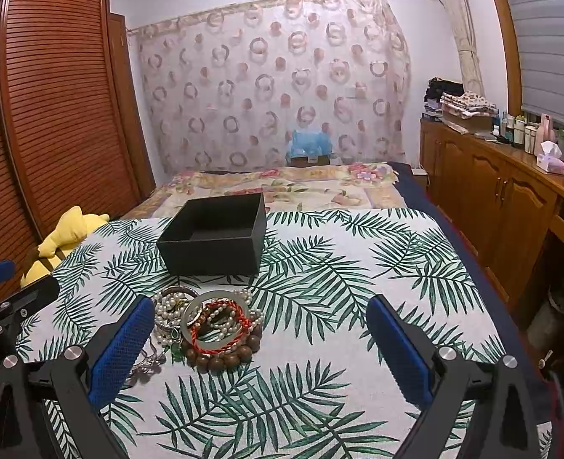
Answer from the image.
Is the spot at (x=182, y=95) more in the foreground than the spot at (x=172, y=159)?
Yes.

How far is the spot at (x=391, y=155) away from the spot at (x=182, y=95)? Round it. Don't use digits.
One hundred eighty-nine centimetres.

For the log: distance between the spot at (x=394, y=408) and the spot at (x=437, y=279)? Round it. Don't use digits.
Seventeen centimetres.

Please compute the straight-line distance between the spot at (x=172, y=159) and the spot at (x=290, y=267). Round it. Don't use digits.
Two hundred thirty-two centimetres.

